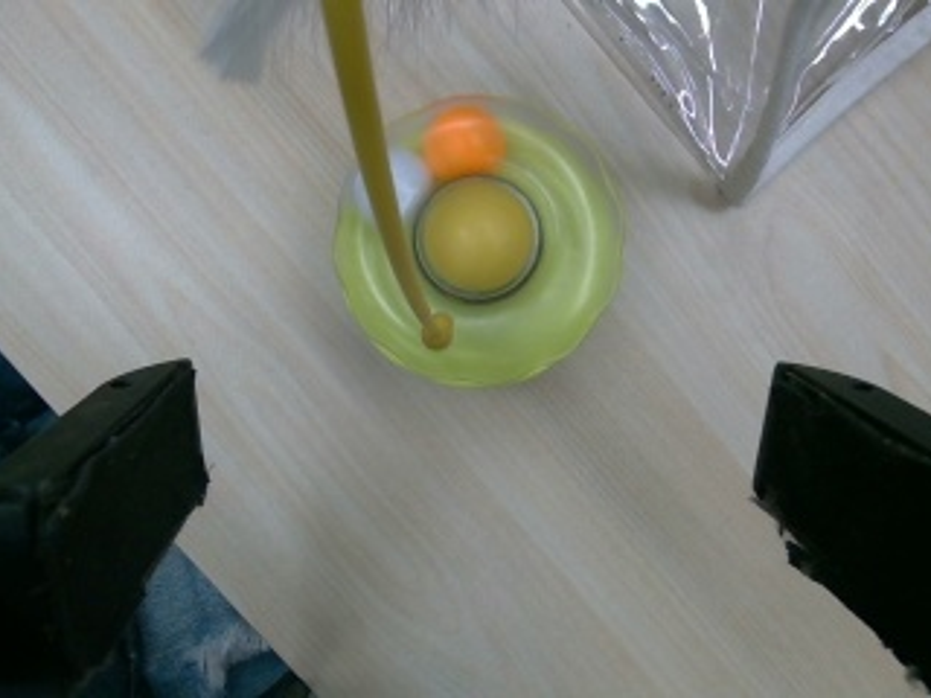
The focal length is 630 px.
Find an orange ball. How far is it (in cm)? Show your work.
Pixel: (464, 141)
Opposite edges: (424, 149), (501, 133)
Span in the image = √((501 - 424)² + (149 - 133)²) = 79 px
Real span ≈ 2.3 cm
Depth = focal length × real span / span in the image = 630 × 2.3 / 79 = 18.3 cm
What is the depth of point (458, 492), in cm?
24.7
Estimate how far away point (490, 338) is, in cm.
19.0
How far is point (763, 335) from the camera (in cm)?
24.2
